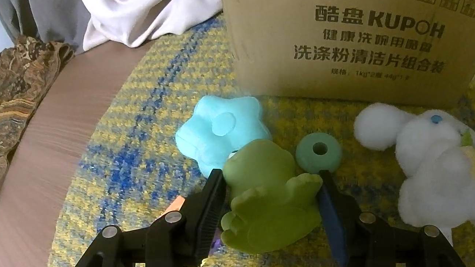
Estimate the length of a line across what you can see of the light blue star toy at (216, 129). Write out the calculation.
Physical span ~ 7.4 cm
Opposite edges: (180, 152), (259, 104)
Apparent span = sqrt((259 - 180)**2 + (152 - 104)**2) = 92 px
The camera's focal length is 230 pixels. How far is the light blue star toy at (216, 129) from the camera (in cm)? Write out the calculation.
Depth = focal length * physical span / apparent span = 230 * 7.4 / 92 = 18.5 cm
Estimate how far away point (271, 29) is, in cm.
15.7
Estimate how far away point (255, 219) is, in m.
0.092
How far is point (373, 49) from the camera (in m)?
0.153
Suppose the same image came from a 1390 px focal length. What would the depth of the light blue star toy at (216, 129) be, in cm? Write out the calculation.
Depth = focal length * physical span / apparent span = 1390 * 7.4 / 92 = 111.8 cm
